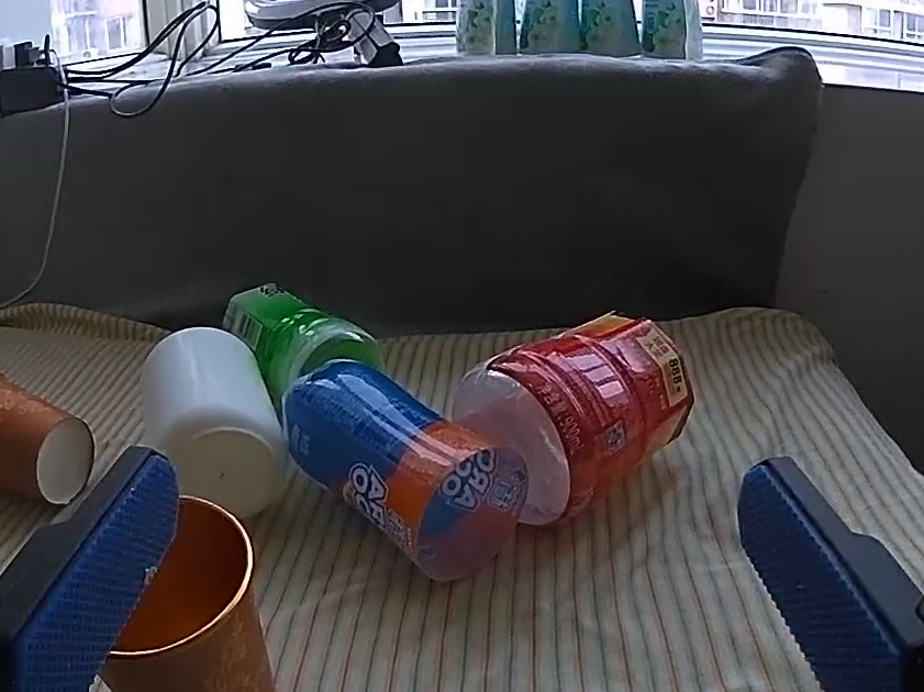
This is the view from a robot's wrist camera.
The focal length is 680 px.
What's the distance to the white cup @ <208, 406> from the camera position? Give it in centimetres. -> Approx. 29.6 cm
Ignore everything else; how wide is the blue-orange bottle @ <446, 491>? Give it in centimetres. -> Approx. 5.5 cm
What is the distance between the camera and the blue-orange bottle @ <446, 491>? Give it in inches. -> Approx. 10.1 in
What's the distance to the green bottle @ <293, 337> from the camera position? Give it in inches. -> Approx. 14.9 in
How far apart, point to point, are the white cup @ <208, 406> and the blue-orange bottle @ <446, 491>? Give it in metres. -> Approx. 0.120 m
